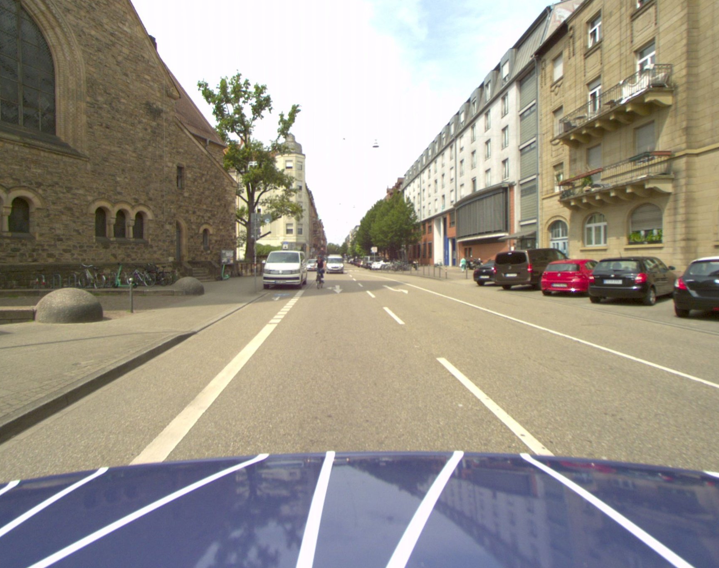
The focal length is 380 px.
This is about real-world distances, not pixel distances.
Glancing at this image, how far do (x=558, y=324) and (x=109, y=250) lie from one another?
60.1 ft

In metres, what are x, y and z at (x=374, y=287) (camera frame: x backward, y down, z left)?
(-21.42, 0.12, -0.69)

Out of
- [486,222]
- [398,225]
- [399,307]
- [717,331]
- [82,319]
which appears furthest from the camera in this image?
[398,225]

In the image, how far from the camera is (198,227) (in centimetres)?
2345

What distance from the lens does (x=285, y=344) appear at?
7467mm

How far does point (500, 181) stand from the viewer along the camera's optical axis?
33.9 meters

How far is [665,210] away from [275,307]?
55.5 ft

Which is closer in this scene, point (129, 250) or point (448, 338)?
point (448, 338)

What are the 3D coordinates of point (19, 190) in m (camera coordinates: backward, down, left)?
(-13.38, -3.58, 13.10)

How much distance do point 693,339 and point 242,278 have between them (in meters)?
23.7

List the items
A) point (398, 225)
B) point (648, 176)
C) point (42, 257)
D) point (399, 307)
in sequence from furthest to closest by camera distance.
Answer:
1. point (398, 225)
2. point (648, 176)
3. point (42, 257)
4. point (399, 307)

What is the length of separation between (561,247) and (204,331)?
24244 mm

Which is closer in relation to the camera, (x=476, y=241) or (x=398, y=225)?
(x=476, y=241)

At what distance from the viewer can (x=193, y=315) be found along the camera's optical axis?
10.5 metres

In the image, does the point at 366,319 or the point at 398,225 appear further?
the point at 398,225

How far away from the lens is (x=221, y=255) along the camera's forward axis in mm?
25506

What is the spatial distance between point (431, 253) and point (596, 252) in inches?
1468

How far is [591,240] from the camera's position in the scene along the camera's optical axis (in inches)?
891

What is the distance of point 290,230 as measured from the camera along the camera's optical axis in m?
61.2

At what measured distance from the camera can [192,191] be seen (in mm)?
22837

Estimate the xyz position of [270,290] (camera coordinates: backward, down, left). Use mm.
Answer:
(-18474, 307, 4477)

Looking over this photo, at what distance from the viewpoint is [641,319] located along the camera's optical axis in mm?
10853

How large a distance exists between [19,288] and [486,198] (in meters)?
33.1
